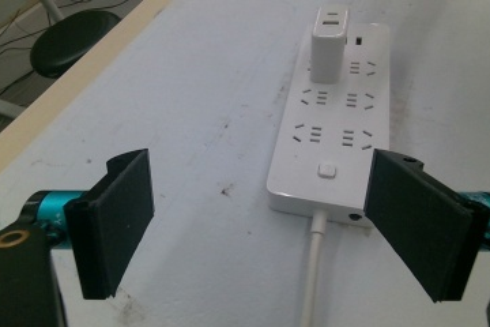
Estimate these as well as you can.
* **the power strip near (334, 128) measured width (mm):** 85
* **distance from camera to the power strip near (334, 128) (mm):** 244
